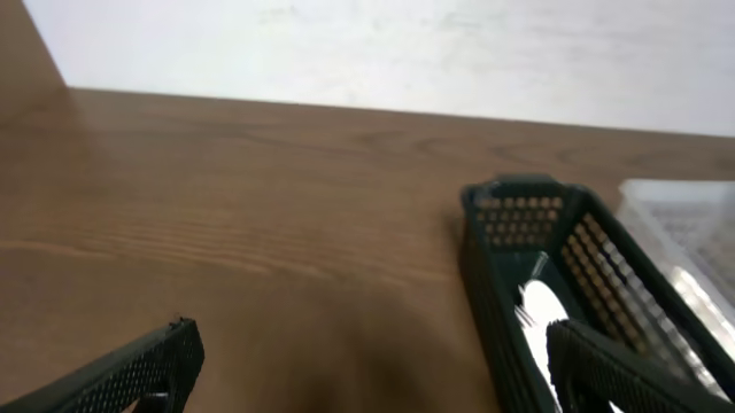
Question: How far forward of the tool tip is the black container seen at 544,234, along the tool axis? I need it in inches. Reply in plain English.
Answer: The gripper's remaining advance to be level with the black container seen at 544,234 is 10.1 inches.

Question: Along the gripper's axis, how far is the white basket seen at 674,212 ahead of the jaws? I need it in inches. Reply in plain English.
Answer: Measured along the approach axis, the fingertips are short of the white basket by 10.0 inches.

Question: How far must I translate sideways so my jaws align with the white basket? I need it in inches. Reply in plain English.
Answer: Seen from the wrist camera, the white basket is offset from the fingertips by 11.8 inches right.

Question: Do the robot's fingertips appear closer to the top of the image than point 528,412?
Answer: Yes.

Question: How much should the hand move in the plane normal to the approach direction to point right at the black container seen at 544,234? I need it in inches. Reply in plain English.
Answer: In the gripper frame, pointing the fingers straight at the black container seen at 544,234 calls for a shift of 7.0 inches right and 4.7 inches down.

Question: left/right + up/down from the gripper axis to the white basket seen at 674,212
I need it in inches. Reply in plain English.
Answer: To line the gripper up with the white basket seen at 674,212 in its own frame, it should move 11.8 inches right and 3.6 inches down.

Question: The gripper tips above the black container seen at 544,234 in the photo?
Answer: No.

